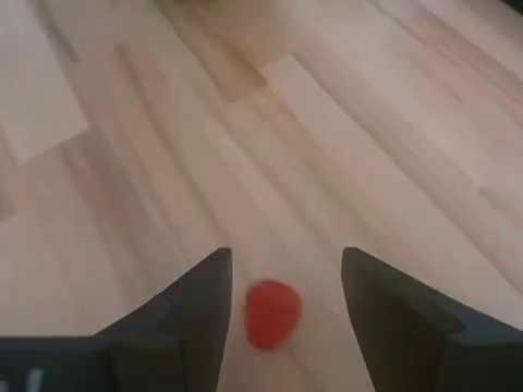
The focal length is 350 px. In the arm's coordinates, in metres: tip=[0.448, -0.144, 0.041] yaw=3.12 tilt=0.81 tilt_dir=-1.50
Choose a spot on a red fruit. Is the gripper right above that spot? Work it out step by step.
Red fruit: pixel (272, 306)
Spot straight below the gripper: (293, 289)
Offset right in the image: about -0.009 m
Offset up in the image: about -0.007 m
Image right, in the arm's axes = (cos(yaw), sin(yaw)) = (cos(3.12), sin(3.12)) = (-1.000, 0.022)
Image up, in the arm's axes = (-sin(yaw), cos(yaw)) = (-0.022, -1.000)
Move = offset right * image right + offset up * image up = -0.009 * (-1.000, 0.022) + (-0.007) * (-0.022, -1.000) = (0.009, 0.007) m
New position = tip + move = (0.448, -0.144) + (0.009, 0.007) = (0.457, -0.137) m
Distance to move = sqrt(0.009^2 + 0.007^2) = 0.011 m
Lined up (within 0.02 m)? 0.011 < 0.02, so yes
